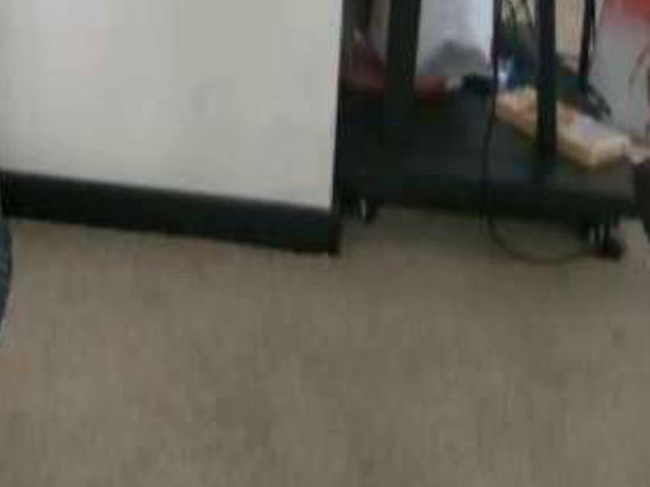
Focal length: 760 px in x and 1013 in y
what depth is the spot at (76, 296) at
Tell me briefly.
About 835 millimetres from the camera.
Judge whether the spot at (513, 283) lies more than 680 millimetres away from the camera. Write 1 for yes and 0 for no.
1
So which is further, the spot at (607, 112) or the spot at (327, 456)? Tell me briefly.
The spot at (607, 112).
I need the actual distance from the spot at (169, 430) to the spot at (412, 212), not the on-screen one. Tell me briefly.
My estimate is 474 millimetres.
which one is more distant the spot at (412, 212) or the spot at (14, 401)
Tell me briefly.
Farther: the spot at (412, 212)
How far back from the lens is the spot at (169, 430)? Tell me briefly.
695 millimetres from the camera.
